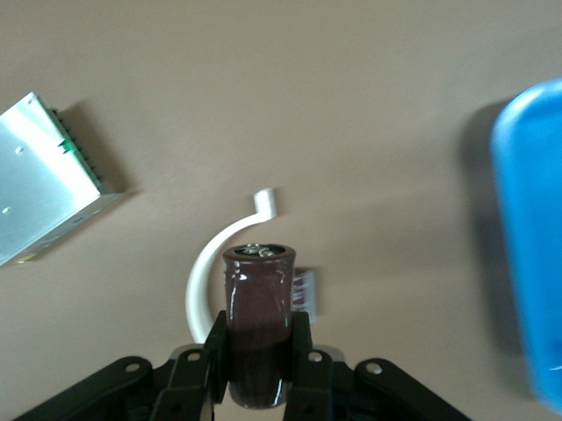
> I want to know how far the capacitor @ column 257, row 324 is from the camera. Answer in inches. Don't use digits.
five inches
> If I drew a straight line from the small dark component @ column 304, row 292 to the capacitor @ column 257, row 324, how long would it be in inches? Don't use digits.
six inches
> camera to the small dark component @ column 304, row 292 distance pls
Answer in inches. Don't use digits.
eleven inches
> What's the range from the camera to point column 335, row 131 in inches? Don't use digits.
eleven inches
